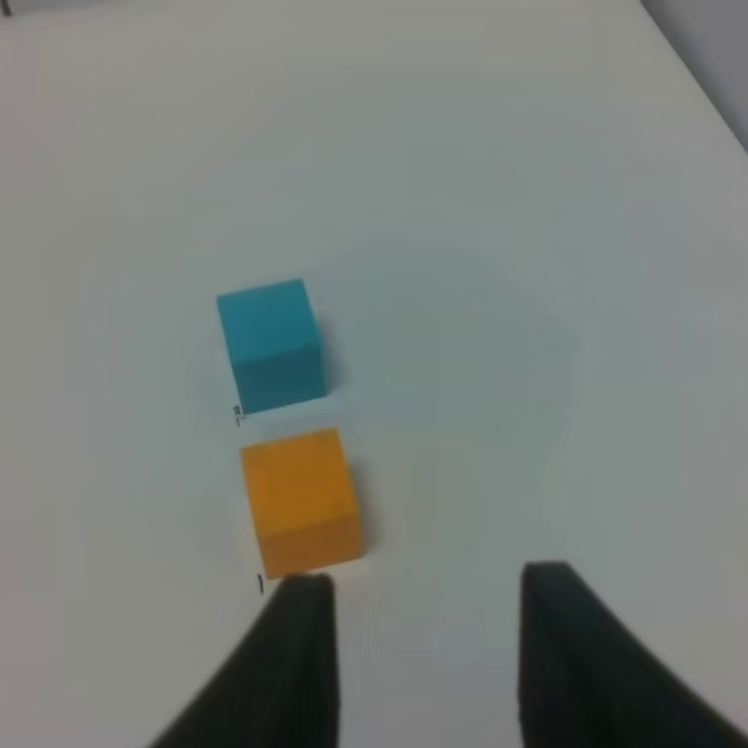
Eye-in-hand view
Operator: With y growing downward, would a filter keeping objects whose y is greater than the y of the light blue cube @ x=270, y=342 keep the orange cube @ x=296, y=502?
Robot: yes
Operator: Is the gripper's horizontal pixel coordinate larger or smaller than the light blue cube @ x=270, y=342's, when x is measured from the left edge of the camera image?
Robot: larger
